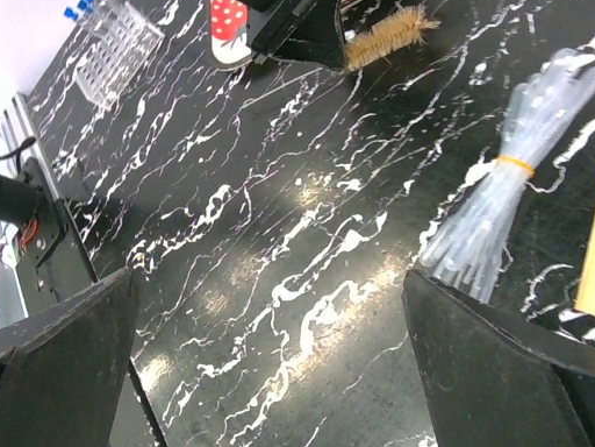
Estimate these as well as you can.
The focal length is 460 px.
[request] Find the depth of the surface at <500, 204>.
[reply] Approx. 29.3 cm.
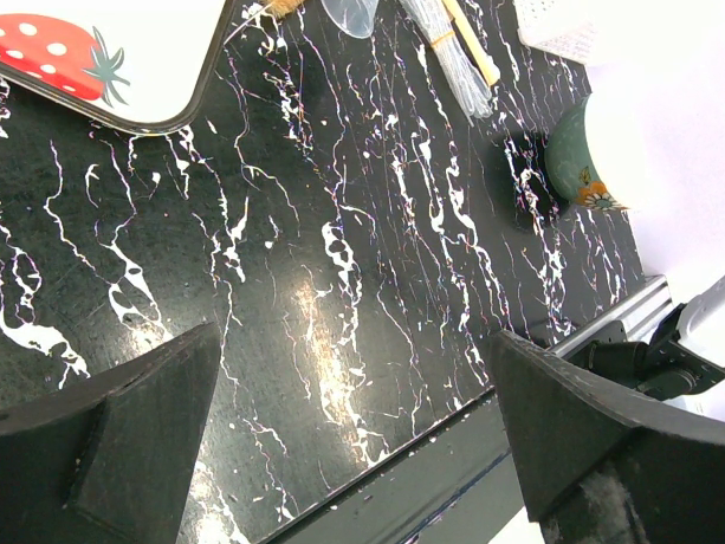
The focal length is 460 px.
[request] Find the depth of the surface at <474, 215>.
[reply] Approx. 50.5 cm.
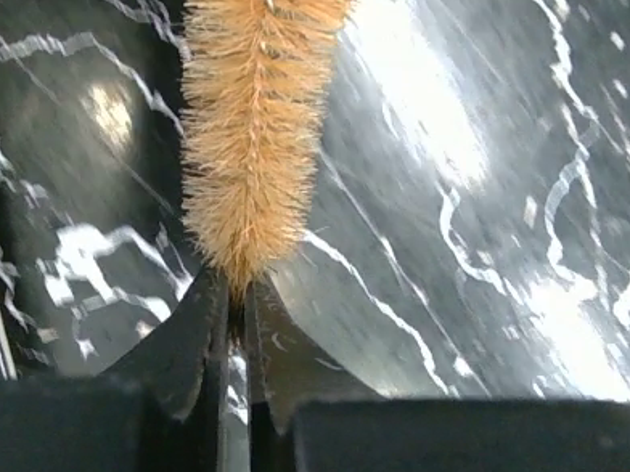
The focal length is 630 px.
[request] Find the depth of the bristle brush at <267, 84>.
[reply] Approx. 10.5 cm.
